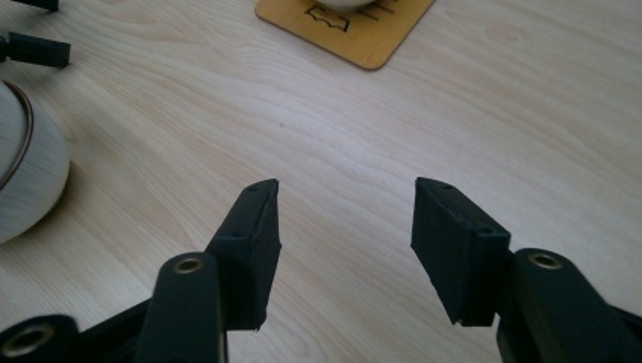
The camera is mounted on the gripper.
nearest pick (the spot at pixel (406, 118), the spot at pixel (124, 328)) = spot at pixel (124, 328)
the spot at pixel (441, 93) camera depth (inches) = 10.6
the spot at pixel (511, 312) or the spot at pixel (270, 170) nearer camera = spot at pixel (511, 312)
